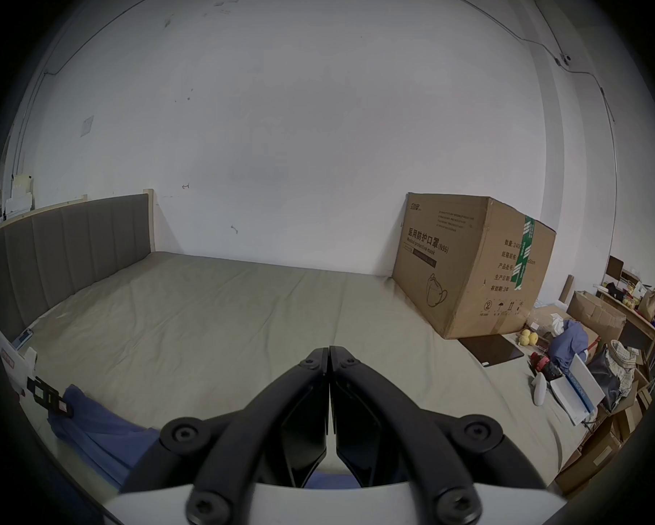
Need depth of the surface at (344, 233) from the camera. 108.0 cm
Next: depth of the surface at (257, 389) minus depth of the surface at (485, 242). -14.2 cm
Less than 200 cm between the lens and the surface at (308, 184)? yep
